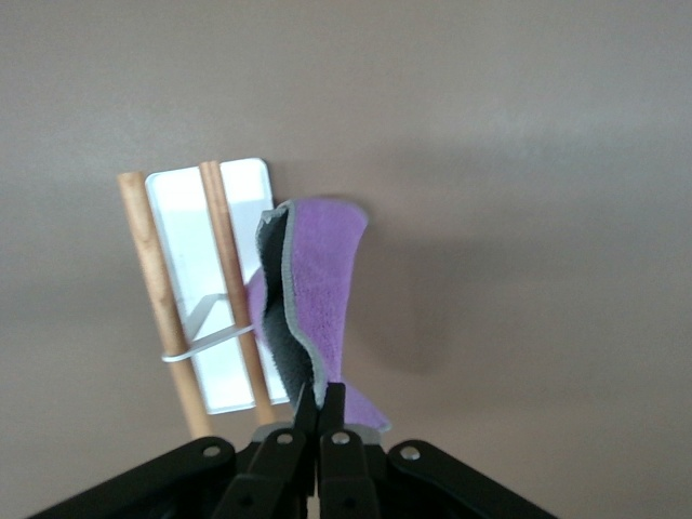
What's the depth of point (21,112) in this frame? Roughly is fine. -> Approx. 35 cm
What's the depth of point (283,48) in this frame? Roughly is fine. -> Approx. 36 cm
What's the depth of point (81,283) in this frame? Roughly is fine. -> Approx. 39 cm
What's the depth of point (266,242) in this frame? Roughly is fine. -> Approx. 20 cm
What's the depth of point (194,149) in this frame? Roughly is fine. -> Approx. 37 cm
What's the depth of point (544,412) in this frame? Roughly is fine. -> Approx. 46 cm
